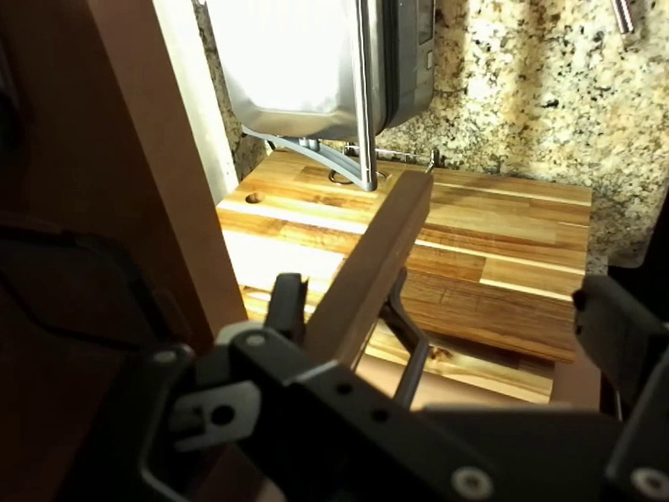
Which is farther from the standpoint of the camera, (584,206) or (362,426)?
(584,206)

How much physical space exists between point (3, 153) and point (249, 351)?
0.30 m

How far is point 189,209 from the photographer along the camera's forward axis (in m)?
0.32

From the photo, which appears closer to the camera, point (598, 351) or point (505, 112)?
point (598, 351)

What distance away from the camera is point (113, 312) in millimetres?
392

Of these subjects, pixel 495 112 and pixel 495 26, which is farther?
pixel 495 112

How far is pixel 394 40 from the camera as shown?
2.079 ft

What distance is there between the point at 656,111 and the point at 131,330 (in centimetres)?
65.7

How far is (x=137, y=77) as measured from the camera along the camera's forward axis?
0.27 m

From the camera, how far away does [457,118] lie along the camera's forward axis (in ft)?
2.46

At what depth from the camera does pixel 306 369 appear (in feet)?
0.33

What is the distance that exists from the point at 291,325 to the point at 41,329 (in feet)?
1.40

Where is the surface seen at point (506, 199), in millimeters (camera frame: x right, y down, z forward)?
(241, -73, 710)

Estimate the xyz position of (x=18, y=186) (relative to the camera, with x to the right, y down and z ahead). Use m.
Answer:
(-0.210, -0.043, 0.346)

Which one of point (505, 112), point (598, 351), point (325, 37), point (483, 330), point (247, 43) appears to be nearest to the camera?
point (598, 351)

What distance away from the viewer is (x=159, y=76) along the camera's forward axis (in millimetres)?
283

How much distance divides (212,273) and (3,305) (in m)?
0.24

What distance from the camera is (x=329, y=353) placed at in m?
0.16

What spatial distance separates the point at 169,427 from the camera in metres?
0.10

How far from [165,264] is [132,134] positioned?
0.302 feet

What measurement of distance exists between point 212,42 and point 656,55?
57.7 cm

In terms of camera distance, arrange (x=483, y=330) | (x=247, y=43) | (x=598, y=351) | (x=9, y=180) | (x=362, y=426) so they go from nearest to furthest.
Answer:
(x=362, y=426) → (x=598, y=351) → (x=9, y=180) → (x=483, y=330) → (x=247, y=43)

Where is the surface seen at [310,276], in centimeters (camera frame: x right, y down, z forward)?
(-2.9, 3.1, 62.6)
